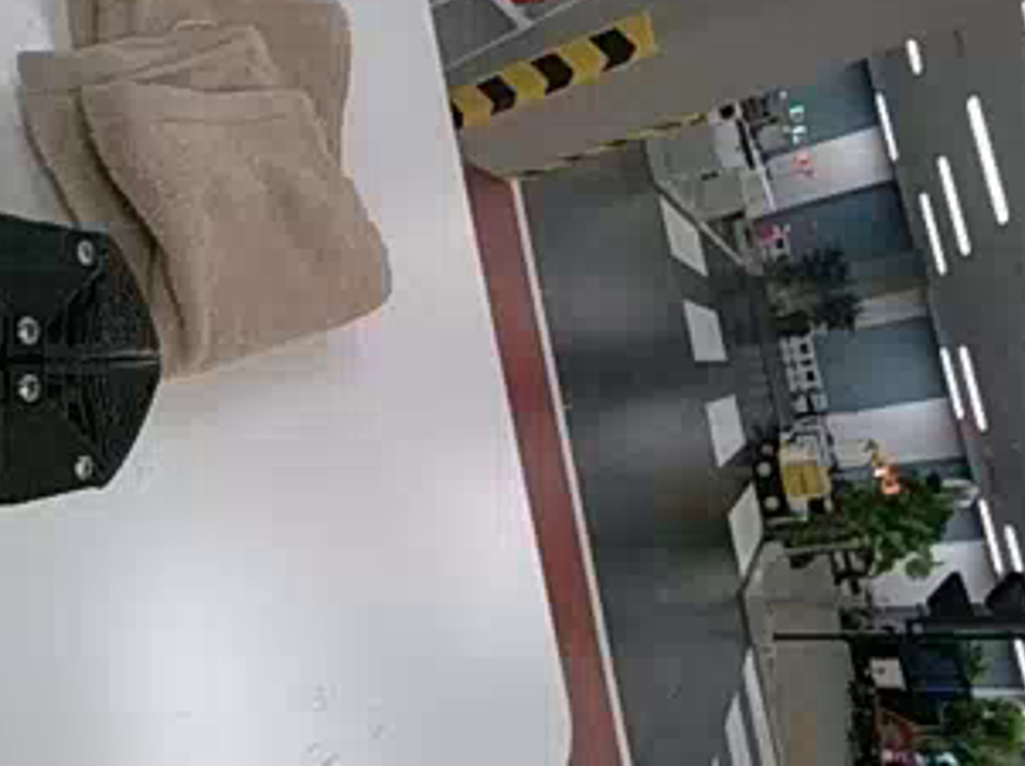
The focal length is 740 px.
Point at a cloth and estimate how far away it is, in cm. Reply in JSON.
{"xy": [182, 144], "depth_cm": 31.0}
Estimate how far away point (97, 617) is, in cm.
28.5
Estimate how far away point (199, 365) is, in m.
0.319
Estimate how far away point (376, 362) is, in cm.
49.1
